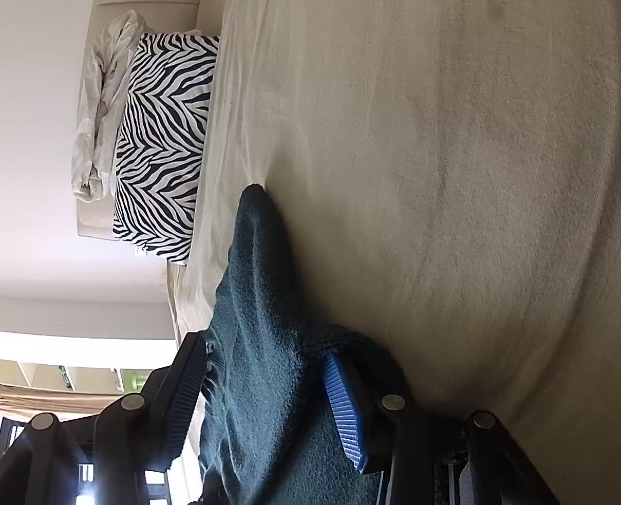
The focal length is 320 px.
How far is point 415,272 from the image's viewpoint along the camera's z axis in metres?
0.09

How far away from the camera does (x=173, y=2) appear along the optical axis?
108.9 cm

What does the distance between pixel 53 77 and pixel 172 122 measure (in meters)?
1.38

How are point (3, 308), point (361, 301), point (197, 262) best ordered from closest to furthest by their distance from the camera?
point (361, 301) → point (197, 262) → point (3, 308)

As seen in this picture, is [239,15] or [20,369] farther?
[20,369]

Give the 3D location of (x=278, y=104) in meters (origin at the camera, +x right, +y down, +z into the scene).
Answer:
(-0.019, -0.101, 0.198)

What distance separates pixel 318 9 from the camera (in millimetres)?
142

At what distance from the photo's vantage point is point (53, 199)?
145.7 cm

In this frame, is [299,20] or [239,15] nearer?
[299,20]

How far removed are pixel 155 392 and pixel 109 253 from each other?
2154 millimetres

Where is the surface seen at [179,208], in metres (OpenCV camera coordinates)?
(-0.309, -0.107, 0.703)

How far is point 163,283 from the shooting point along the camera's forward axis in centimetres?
209.1

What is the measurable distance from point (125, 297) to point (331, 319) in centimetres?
233.8

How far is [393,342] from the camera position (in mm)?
98

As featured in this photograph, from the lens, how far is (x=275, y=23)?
206mm

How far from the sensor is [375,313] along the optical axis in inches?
4.22

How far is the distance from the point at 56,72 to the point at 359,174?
194.5cm

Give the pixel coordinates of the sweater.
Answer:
(262, 299)
